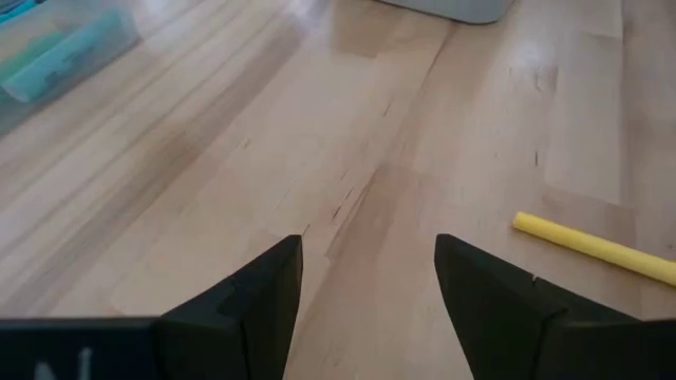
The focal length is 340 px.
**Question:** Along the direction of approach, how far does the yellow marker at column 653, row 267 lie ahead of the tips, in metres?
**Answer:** Only counting the approach direction, the yellow marker at column 653, row 267 is forward of the fingertip plane by 0.042 m.

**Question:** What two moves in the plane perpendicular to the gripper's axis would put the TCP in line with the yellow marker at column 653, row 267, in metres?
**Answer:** To center the yellow marker at column 653, row 267 on the tool axis, the gripper moves 0.137 m right and 0.032 m down.

